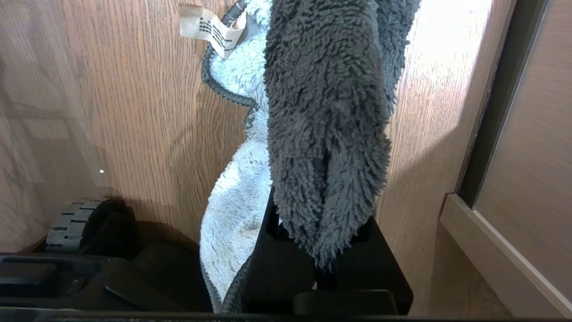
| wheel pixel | (72, 219) |
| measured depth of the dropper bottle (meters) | Dropper bottle not found. |
